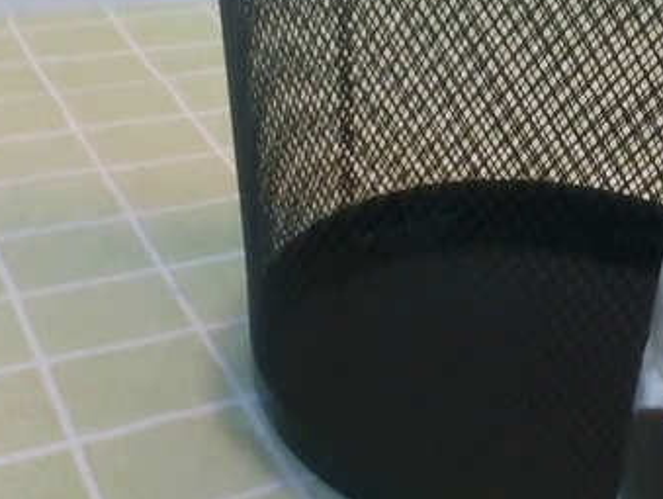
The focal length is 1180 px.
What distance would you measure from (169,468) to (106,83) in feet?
0.896

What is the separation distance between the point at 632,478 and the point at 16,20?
0.575 metres

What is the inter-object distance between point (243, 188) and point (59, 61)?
0.920 ft

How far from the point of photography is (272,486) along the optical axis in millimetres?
318

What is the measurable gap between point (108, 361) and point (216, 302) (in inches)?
1.76

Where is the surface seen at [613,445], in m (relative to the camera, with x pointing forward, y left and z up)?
(0.281, -0.068, -0.047)

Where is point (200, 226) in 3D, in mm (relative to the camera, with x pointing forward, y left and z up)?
(441, 48, 9)

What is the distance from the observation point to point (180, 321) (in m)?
0.385

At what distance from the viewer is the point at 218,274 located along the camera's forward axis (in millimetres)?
411

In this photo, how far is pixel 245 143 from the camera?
1.026ft

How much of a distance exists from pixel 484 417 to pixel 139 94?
30.0 centimetres

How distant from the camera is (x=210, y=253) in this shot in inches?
16.70

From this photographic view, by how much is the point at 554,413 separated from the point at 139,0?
43.1 cm

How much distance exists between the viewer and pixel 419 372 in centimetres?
30.5

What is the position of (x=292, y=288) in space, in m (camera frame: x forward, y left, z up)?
(0.329, 0.011, -0.011)

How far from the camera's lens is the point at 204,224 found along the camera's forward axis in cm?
44.3

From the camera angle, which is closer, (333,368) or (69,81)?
(333,368)

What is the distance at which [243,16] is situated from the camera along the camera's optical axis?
28.8cm

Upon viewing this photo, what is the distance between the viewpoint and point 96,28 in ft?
2.024
